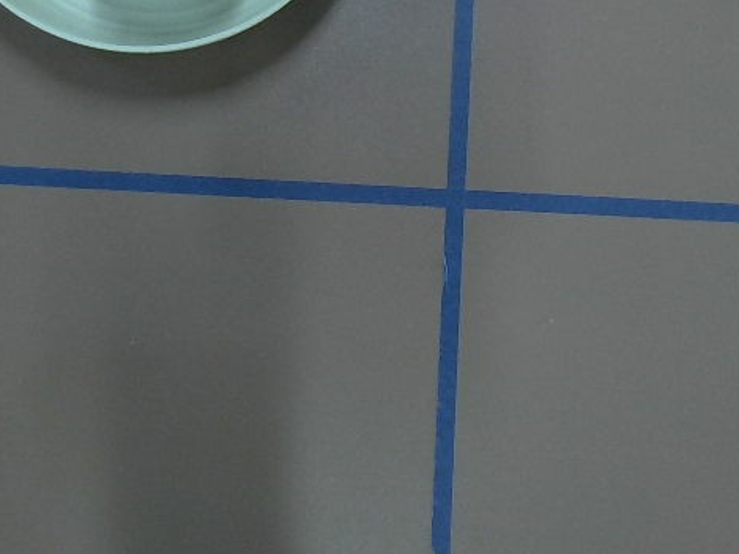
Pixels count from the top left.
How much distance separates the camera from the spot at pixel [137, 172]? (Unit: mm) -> 395
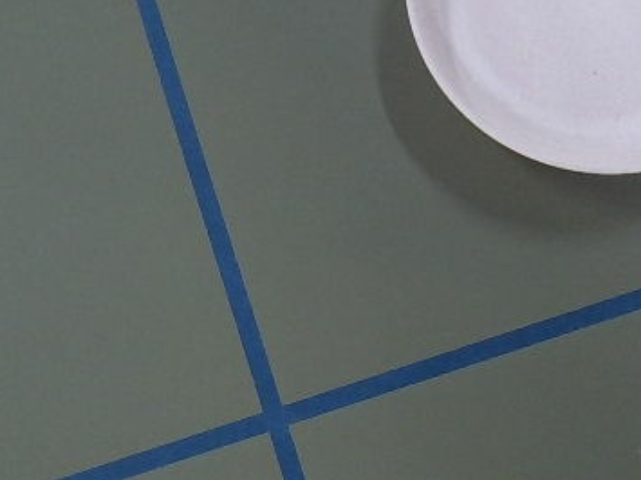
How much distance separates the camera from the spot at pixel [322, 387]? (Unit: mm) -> 422
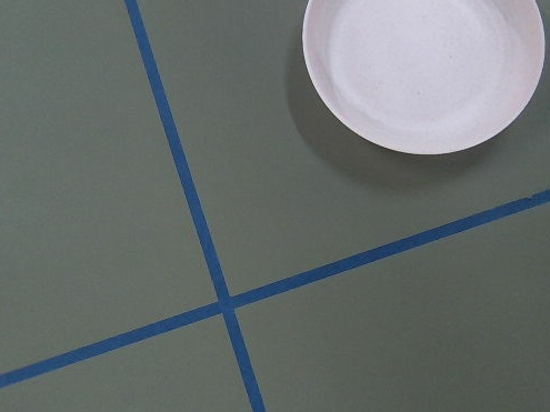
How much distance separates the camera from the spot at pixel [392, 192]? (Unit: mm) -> 437
